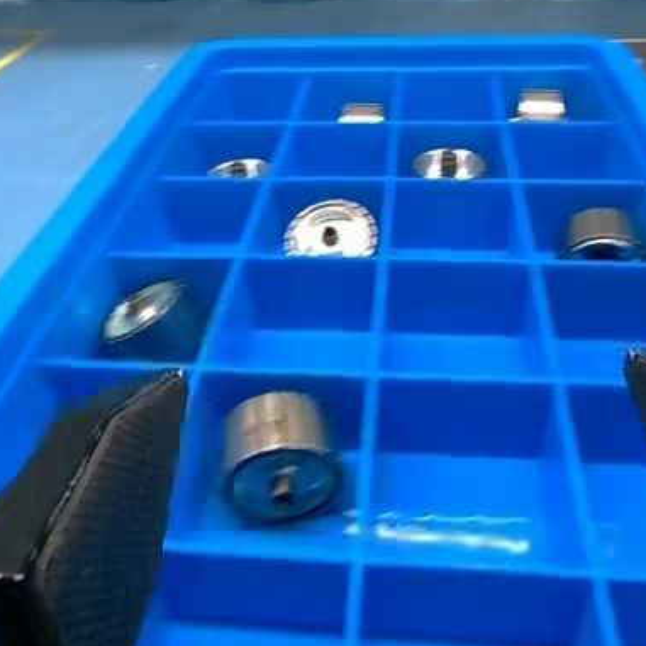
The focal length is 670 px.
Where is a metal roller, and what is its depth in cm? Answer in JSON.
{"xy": [284, 473], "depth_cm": 19.0}
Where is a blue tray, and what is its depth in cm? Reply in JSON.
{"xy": [514, 573], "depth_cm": 15.1}
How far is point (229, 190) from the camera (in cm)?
29.9
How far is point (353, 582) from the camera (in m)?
0.152
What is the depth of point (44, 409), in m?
0.211
